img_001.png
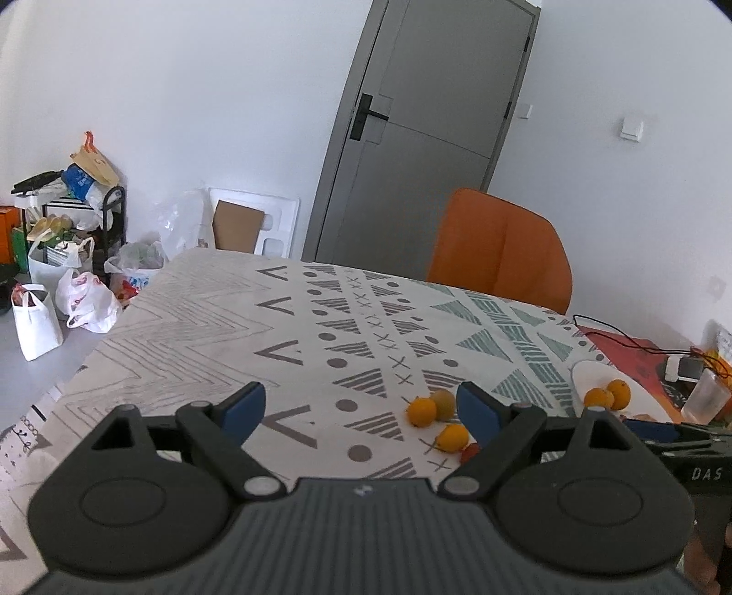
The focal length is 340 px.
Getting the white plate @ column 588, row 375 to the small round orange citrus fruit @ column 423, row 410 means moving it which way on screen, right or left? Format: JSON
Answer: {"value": "left"}
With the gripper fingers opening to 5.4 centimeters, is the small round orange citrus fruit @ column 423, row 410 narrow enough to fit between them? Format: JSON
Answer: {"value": true}
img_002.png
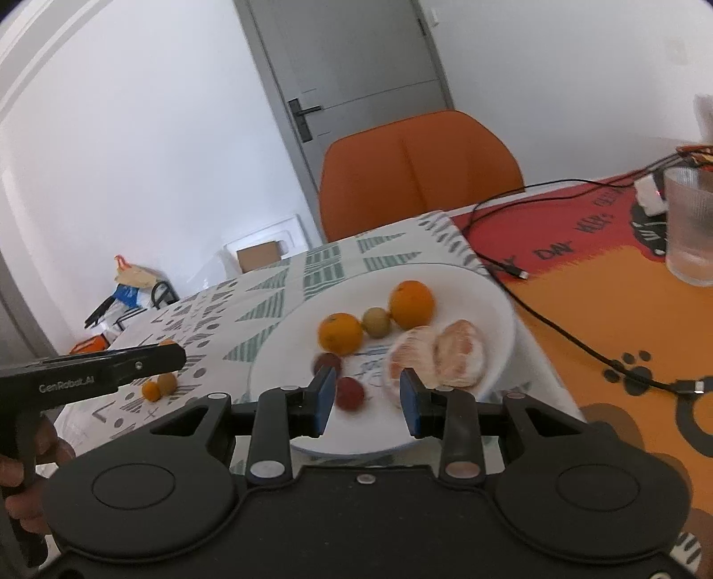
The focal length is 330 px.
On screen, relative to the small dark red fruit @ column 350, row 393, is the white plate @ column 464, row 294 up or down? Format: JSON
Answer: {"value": "up"}
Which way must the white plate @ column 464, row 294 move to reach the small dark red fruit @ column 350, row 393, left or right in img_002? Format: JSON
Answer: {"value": "left"}
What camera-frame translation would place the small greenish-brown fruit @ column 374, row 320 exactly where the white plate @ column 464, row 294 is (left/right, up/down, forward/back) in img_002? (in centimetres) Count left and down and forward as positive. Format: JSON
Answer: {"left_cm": -7.3, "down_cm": -2.2, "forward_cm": -1.7}
